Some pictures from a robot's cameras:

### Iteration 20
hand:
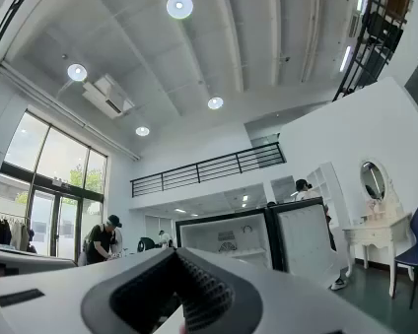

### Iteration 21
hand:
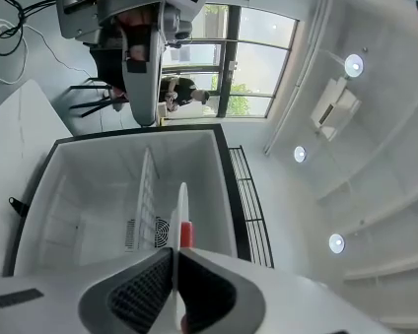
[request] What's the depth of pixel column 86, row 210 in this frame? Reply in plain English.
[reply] The distance from the camera to pixel column 86, row 210 is 1.2 ft.
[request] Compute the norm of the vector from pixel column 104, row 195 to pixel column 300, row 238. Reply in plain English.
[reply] In the real scene, pixel column 104, row 195 and pixel column 300, row 238 are separated by 18.1 ft, point to point.
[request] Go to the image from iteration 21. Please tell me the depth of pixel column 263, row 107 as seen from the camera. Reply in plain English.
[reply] The distance between the lens and pixel column 263, row 107 is 17.2 ft.
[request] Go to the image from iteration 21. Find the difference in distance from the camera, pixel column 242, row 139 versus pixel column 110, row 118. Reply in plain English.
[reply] The extra depth of pixel column 242, row 139 over pixel column 110, row 118 is 12.4 ft.
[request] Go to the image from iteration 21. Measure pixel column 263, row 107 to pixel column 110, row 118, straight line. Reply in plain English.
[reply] Measured point to point, pixel column 263, row 107 and pixel column 110, row 118 are 16.4 ft apart.
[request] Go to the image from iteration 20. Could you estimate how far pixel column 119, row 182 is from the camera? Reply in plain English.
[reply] Pixel column 119, row 182 is at a depth of 16.3 ft.
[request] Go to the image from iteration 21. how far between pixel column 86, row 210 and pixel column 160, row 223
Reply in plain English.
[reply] distance from pixel column 86, row 210 to pixel column 160, row 223 is roughly 0.8 ft
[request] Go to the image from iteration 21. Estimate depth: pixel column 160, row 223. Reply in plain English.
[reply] From the lens, pixel column 160, row 223 is about 1.3 ft away.
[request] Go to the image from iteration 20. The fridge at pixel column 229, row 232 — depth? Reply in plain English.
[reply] The fridge at pixel column 229, row 232 sits 2.6 ft from the camera.
